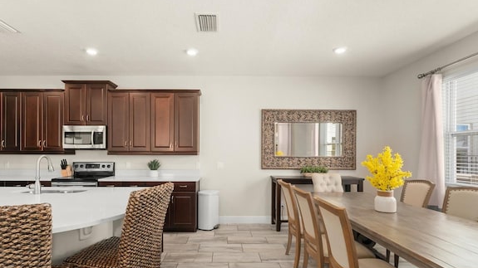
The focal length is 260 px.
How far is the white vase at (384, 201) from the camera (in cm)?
235.9
